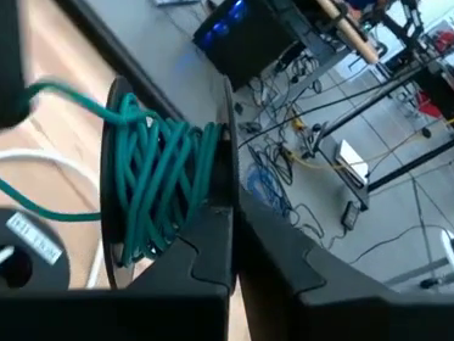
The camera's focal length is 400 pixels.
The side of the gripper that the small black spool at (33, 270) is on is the left.
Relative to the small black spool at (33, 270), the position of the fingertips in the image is higher.
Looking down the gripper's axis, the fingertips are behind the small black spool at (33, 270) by 0.071m.
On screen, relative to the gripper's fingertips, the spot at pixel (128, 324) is lower.
